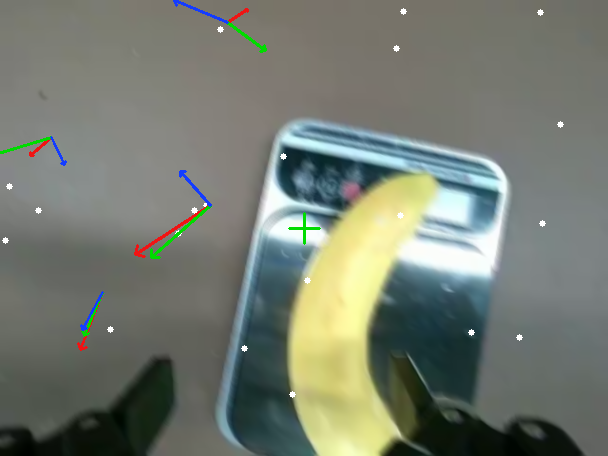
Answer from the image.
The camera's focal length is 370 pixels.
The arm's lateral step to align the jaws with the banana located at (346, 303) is 1.2 inches right.
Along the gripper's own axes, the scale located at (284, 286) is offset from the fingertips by 0.2 inches left, 0.5 inches up and 2.7 inches forward.
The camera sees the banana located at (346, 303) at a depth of 7.4 inches.
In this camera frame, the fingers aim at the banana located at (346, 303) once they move up.
